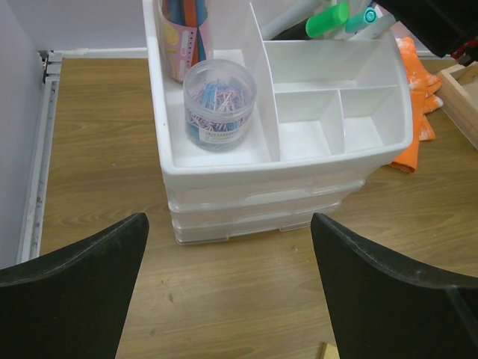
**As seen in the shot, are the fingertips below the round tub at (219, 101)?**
yes

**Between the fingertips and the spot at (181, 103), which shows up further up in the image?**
the spot at (181, 103)

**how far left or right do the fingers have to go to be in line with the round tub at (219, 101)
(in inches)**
left 0.4 inches

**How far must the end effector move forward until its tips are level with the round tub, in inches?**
4.8 inches

